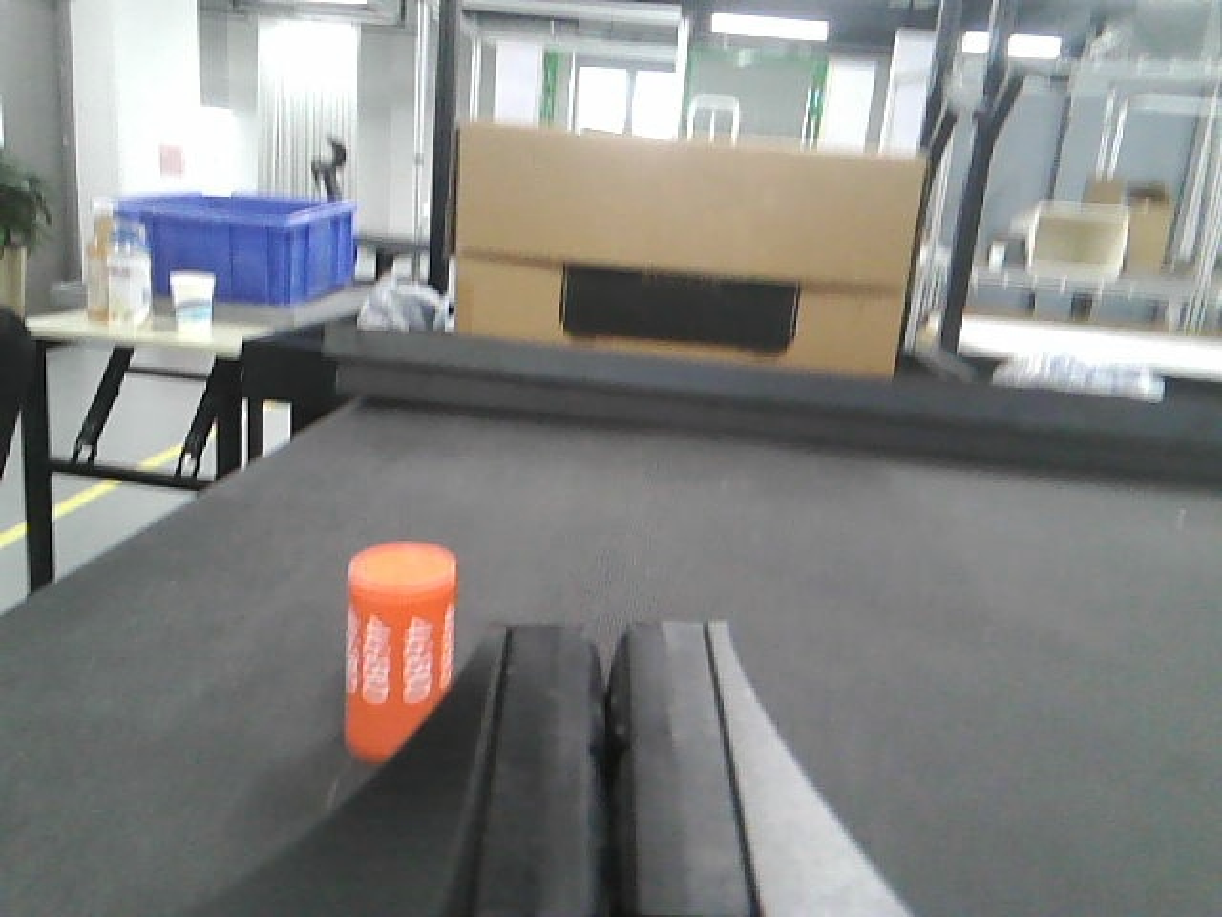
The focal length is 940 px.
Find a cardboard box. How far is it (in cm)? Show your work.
Position in the image: (688, 245)
Edge pixels: (675, 351), (692, 143)
Size in pixels = √((692 - 675)² + (351 - 143)²) = 209 px
Real size ≈ 20.8 cm
Depth = focal length × real size / size in pixels = 940 × 20.8 / 209 = 93.6 cm
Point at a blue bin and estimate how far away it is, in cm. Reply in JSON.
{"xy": [237, 245], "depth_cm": 150.9}
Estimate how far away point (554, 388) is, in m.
0.946
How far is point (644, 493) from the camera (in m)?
0.745
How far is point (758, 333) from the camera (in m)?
0.927
